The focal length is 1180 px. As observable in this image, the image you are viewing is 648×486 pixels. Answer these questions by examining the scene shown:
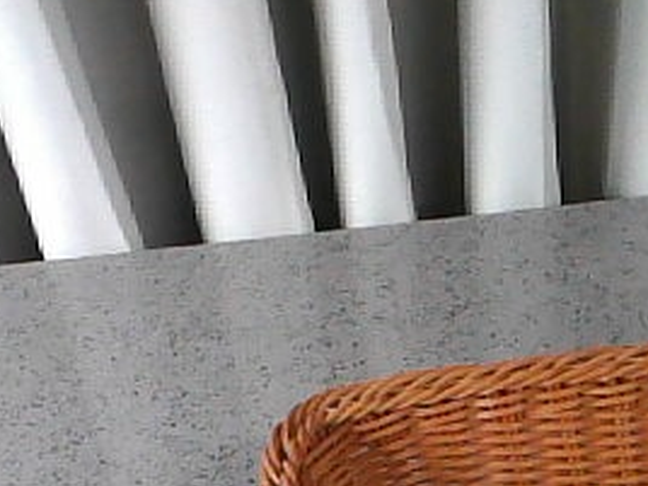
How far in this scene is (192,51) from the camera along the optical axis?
1.980 feet

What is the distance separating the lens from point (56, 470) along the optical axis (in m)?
0.523

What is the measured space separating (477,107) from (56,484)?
0.932 feet

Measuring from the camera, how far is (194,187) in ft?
2.169

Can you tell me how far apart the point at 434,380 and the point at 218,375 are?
15.6 centimetres

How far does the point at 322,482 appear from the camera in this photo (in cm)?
42.7

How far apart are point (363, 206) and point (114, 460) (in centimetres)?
20.7

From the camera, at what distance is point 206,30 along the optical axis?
595 mm

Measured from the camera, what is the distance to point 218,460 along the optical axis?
51.5 cm

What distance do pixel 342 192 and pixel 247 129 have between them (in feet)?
0.216

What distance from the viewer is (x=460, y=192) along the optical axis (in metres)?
0.675

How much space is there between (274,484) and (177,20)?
0.274 meters

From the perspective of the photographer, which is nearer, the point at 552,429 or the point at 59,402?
the point at 552,429

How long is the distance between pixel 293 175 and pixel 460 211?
0.332 feet

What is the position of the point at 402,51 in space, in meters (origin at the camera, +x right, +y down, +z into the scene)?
(0.040, -0.097, 0.612)

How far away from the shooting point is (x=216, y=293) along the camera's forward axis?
24.37 inches

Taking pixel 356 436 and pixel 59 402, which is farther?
pixel 59 402

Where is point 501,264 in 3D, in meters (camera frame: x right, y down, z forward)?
(0.092, 0.011, 0.607)

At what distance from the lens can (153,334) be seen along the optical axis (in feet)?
1.957

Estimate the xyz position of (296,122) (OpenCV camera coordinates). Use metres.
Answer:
(-0.014, -0.064, 0.639)
